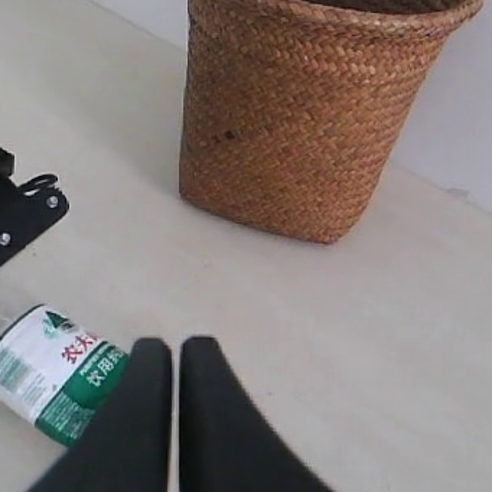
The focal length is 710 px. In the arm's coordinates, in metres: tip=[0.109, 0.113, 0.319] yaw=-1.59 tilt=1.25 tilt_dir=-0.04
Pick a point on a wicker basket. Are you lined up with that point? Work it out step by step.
Wicker basket: pixel (323, 16)
Spot straight below the gripper: below the image
Gap right in the image ≈ 0.111 m
Gap up in the image ≈ 0.398 m
Image right, in the arm's axes = (cos(yaw), sin(yaw)) = (cos(-1.59), sin(-1.59)) = (-0.019, -1.000)
Image up, in the arm's axes = (-sin(yaw), cos(yaw)) = (1.000, -0.019)
Move = gap right × image right + gap up × image up = 0.111 × (-0.019, -1.000) + 0.398 × (1.000, -0.019) = (0.396, -0.119) m
Goal = tip + move = (0.109, 0.113) + (0.396, -0.119) = (0.505, -0.006) m
Distance to move = √(0.396² + (-0.119)²) = 0.413 m
Lined up (within 0.02 m)? 0.413 ≥ 0.02, so no
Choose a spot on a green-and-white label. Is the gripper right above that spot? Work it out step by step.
Green-and-white label: pixel (54, 371)
Spot straight below the gripper: below the image
Gap right in the image ≈ -0.053 m
Gap up in the image ≈ 0.207 m
Image right, in the arm's axes = (cos(yaw), sin(yaw)) = (cos(-1.59), sin(-1.59)) = (-0.019, -1.000)
Image up, in the arm's axes = (-sin(yaw), cos(yaw)) = (1.000, -0.019)
Move = gap right × image right + gap up × image up = -0.053 × (-0.019, -1.000) + 0.207 × (1.000, -0.019) = (0.208, 0.049) m
Goal = tip + move = (0.109, 0.113) + (0.208, 0.049) = (0.317, 0.162) m
Distance to move = √(0.208² + 0.049²) = 0.214 m
Lined up (within 0.02 m)? 0.214 ≥ 0.02, so no
